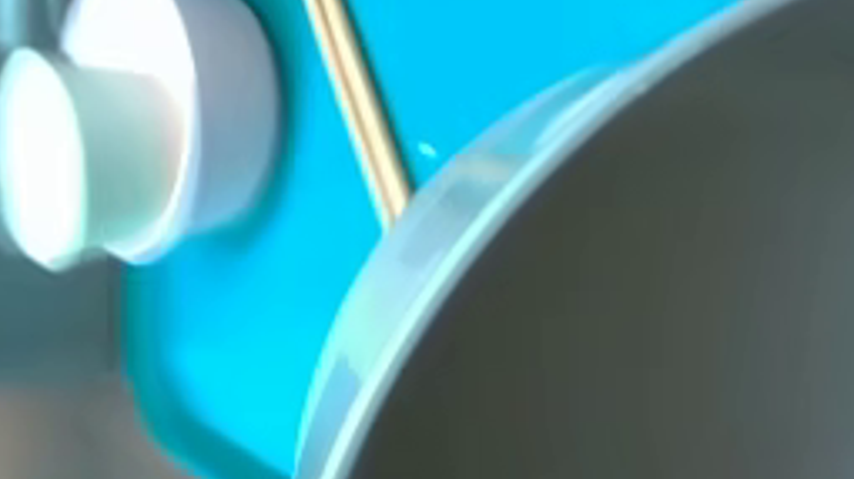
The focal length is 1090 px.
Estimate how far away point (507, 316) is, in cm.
12.3
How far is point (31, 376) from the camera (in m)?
0.544
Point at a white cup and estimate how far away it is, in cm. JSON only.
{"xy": [82, 118], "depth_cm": 37.6}
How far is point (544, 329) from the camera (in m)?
0.126
